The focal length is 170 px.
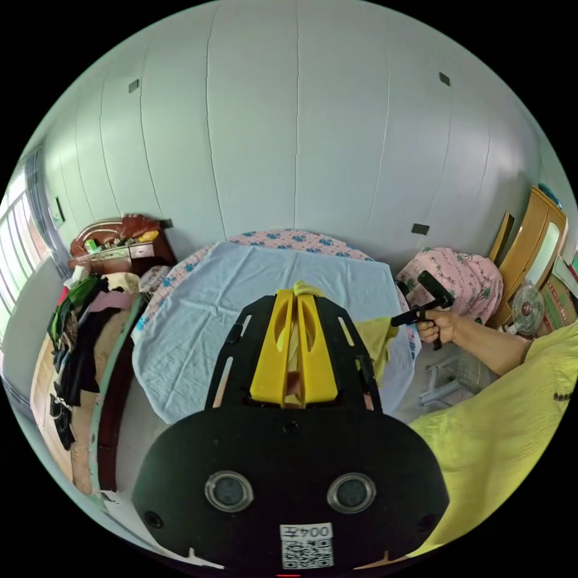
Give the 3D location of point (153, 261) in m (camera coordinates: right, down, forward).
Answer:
(-1.480, -0.357, 1.436)

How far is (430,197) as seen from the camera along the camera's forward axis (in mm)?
1085

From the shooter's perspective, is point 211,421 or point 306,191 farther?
point 306,191

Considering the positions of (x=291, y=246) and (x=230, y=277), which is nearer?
(x=230, y=277)

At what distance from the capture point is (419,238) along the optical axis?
1410 mm

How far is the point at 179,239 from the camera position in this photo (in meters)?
1.496

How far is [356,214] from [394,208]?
0.367 meters

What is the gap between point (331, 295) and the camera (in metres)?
0.869

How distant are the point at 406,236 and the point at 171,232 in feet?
7.848

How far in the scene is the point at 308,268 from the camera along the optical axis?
1.038 metres

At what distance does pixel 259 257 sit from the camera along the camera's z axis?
3.644 ft

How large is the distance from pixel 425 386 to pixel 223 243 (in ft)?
7.561

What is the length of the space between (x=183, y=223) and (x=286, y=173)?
108.1 centimetres

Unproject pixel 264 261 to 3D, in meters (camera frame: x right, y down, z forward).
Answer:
(-0.183, -0.219, 1.091)

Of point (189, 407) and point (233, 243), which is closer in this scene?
point (189, 407)

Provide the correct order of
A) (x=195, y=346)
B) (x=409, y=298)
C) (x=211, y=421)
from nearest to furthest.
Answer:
(x=211, y=421)
(x=195, y=346)
(x=409, y=298)

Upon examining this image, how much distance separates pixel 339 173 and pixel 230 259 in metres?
1.039

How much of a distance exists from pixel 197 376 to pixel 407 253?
2055mm

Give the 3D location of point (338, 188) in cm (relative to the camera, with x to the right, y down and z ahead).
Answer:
(36.7, -83.5, 115.6)

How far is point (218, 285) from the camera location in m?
0.925

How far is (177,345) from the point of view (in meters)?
0.656

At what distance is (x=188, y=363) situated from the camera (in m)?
0.608

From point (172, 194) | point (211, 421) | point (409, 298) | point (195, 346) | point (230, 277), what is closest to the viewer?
point (211, 421)
